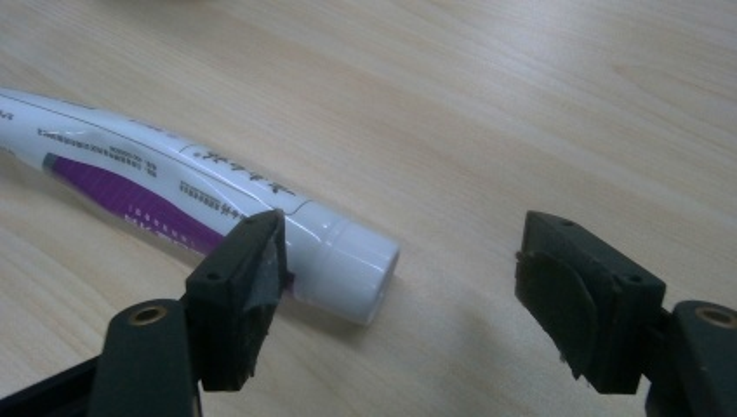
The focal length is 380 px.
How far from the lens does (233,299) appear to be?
2.44 inches

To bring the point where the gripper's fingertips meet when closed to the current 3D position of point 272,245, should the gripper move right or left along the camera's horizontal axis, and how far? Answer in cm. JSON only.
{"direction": "left", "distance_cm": 2.9}

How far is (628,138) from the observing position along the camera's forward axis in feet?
0.513

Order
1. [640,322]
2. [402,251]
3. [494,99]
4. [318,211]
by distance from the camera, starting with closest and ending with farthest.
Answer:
1. [640,322]
2. [318,211]
3. [402,251]
4. [494,99]

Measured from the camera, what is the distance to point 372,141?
0.159 m

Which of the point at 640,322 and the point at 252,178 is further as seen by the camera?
the point at 252,178

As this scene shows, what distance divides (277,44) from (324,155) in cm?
7.3

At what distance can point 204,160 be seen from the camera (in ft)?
0.387

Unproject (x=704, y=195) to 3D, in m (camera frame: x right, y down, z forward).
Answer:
(0.129, -0.005, 0.143)

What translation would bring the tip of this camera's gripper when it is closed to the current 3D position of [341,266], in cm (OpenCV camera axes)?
(-1.6, 1.0, -0.8)

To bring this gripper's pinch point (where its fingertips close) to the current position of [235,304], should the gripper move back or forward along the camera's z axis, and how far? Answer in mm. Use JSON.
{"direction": "back", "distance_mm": 50}

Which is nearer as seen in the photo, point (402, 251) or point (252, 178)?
point (252, 178)

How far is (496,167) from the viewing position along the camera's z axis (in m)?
0.151

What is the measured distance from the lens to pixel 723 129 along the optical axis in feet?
0.515

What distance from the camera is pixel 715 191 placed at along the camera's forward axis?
0.472 ft

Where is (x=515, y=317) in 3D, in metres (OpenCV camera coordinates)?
(0.049, 0.036, 0.125)

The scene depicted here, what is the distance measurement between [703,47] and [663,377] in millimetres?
192

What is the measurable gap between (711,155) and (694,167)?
10 millimetres

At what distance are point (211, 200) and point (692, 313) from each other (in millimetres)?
115

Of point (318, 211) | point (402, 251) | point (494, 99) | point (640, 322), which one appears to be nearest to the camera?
point (640, 322)

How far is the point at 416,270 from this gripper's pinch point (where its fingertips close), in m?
0.027

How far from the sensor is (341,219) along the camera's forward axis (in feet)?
0.370

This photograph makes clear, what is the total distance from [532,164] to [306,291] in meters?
0.103

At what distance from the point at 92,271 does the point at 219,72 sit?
10.3cm

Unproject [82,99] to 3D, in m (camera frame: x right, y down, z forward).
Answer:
(-0.133, -0.051, 0.175)

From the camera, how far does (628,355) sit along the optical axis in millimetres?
67

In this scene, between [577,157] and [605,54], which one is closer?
[577,157]
